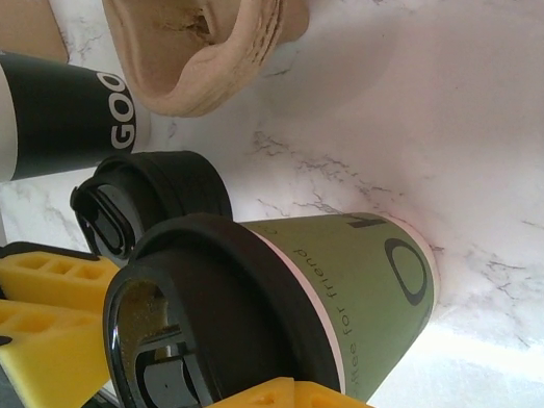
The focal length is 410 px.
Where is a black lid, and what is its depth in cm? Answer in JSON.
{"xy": [135, 192], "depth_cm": 23.0}
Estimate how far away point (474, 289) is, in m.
0.174
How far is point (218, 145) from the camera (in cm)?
26.0
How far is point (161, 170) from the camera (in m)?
0.241
